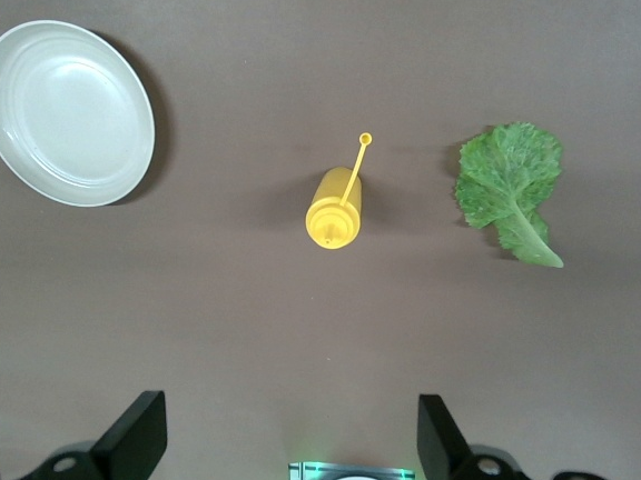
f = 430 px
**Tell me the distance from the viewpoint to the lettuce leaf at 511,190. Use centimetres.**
It's roughly 46.4 cm from the lens.

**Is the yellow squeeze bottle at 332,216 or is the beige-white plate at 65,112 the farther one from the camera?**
The beige-white plate, by depth.

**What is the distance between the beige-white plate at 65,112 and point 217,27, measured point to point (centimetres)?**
That's roughly 20.5 cm.

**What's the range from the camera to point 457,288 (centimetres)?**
Roughly 53.7 cm.

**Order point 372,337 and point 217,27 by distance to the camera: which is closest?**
Point 217,27, I think.

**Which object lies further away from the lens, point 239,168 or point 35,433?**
Point 35,433, it's more distant.

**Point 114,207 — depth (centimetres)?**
53.8 cm.

